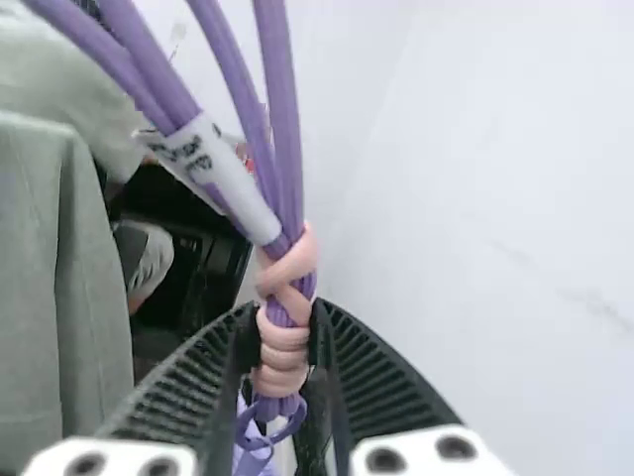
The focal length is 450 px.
> Estimate the camera's range to point (x=537, y=317). Round it.
around 65 cm
> Point (x=595, y=361) is less than 30 cm from camera, true? Reply YES or NO.
NO
> Calculate the distance from point (x=436, y=277) to point (x=595, y=361). Round it.
around 31 cm
> Quick one: point (x=436, y=277) nearer the lens than point (x=29, y=367)? Reply YES or NO.
NO
> What's the range from the camera to point (x=532, y=390)? Round it.
around 64 cm
> What's farther from the viewpoint: point (x=83, y=347) or point (x=283, y=331)?
point (x=83, y=347)
